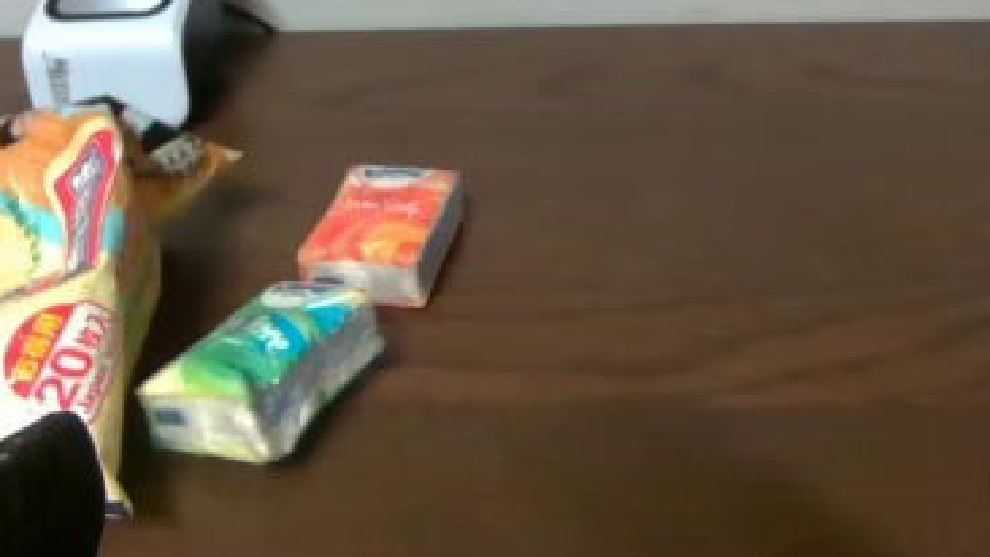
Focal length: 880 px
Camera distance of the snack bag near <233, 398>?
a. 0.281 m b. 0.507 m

a

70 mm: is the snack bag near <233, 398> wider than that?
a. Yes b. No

b

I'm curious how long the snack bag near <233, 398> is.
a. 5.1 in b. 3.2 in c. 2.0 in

b

